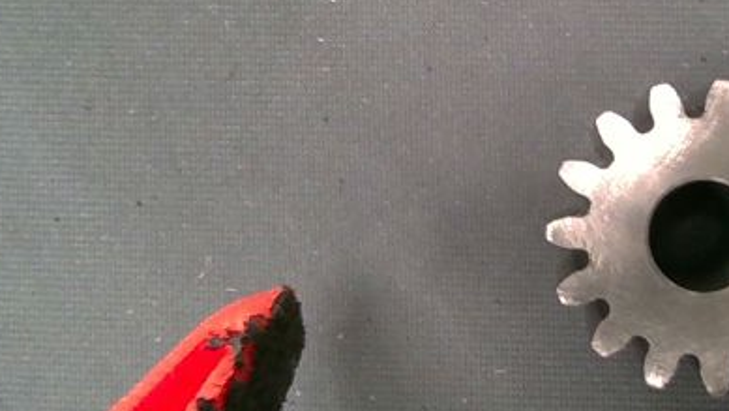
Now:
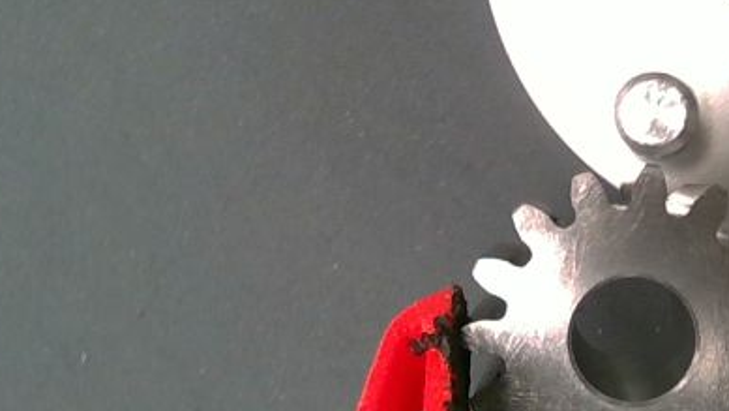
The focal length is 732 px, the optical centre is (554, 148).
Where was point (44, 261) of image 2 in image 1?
out of view
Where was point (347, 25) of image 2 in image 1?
out of view
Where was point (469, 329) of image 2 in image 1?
on the gripper
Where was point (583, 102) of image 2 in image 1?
out of view
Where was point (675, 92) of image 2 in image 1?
out of view
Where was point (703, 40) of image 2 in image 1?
out of view
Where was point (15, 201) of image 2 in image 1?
out of view
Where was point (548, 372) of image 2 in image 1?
moved
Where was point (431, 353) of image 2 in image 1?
on the gripper
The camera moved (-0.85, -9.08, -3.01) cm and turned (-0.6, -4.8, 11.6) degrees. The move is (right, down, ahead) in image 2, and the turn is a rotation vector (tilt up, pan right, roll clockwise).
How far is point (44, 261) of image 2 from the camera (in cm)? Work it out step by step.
In image 1: out of view, so can't triangulate
Depth ~ 16.4 cm
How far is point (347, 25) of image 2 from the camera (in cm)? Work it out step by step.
In image 1: out of view, so can't triangulate
Depth ~ 15.7 cm
